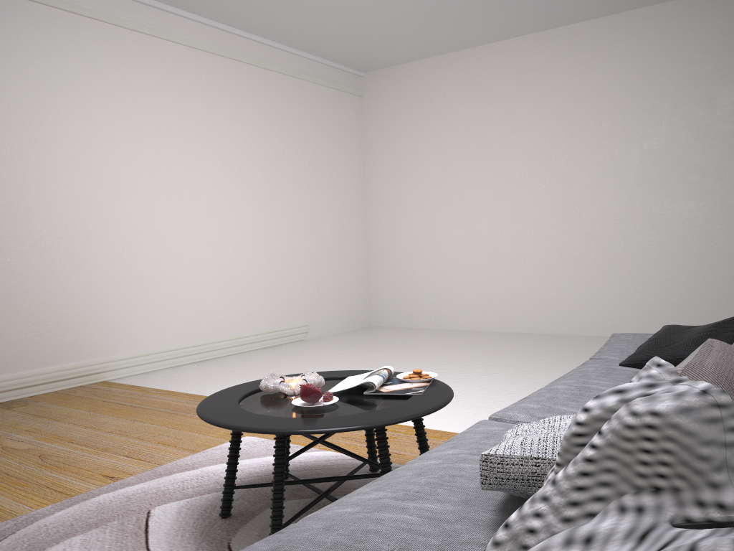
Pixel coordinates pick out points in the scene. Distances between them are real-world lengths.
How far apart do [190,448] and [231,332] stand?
10.1 feet

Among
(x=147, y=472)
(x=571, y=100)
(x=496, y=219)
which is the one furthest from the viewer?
(x=496, y=219)

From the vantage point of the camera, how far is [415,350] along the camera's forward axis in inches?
241

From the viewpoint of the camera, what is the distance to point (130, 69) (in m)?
5.36

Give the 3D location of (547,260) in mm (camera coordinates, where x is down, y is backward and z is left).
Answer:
(-173, -6816, -1670)

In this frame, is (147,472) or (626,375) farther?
(147,472)

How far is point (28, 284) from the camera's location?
466 centimetres

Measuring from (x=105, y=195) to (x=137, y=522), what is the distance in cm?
352

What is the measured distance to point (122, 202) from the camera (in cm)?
529

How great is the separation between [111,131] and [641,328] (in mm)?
5196

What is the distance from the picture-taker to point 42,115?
4.75 metres

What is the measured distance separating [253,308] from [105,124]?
7.36 ft

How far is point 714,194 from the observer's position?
5.88m

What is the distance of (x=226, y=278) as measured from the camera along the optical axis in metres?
6.20

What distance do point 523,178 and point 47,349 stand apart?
4.83m

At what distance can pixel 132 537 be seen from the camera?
7.25ft

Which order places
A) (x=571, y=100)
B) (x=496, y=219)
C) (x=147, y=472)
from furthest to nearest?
(x=496, y=219)
(x=571, y=100)
(x=147, y=472)

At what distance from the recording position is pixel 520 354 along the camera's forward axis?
564 centimetres

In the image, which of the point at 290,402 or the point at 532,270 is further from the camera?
the point at 532,270

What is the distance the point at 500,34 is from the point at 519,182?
158cm

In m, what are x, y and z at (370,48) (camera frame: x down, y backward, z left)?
(-2.53, -7.05, 0.24)

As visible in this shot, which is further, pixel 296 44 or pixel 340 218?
pixel 340 218

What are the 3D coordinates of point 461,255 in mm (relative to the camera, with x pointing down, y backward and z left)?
(-246, -7397, -810)
